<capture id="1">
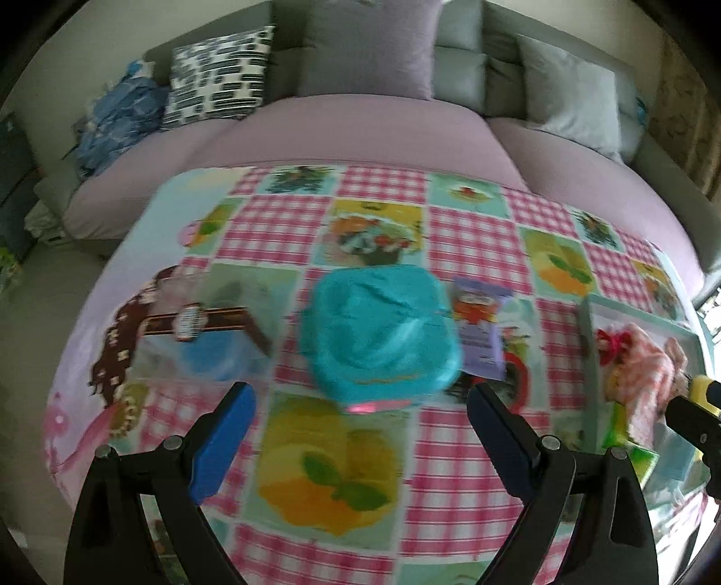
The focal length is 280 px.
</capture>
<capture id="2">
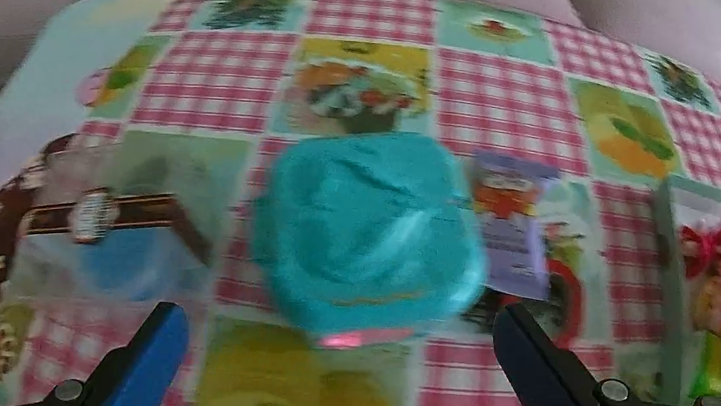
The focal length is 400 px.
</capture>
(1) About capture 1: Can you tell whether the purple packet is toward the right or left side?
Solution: right
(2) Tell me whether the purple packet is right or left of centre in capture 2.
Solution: right
